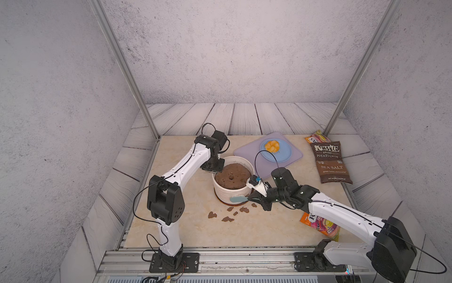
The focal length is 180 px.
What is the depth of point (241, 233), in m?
0.827
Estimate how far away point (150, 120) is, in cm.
114.6
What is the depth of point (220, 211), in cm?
89.4
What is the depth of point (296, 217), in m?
0.871
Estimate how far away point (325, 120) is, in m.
1.180
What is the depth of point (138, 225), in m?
0.850
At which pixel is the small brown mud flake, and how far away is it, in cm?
(226, 218), 87.0 cm
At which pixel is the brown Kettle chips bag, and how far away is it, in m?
(327, 155), 1.073 m
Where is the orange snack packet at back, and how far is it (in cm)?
(317, 137), 118.0 cm
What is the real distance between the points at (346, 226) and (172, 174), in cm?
50.4
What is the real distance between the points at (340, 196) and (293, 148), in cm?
36.9
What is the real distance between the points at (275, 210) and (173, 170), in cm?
59.2
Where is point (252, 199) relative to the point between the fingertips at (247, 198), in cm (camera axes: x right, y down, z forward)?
1.7, 0.2, -1.4
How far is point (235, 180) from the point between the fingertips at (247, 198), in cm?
13.7
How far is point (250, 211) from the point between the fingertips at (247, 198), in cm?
16.1
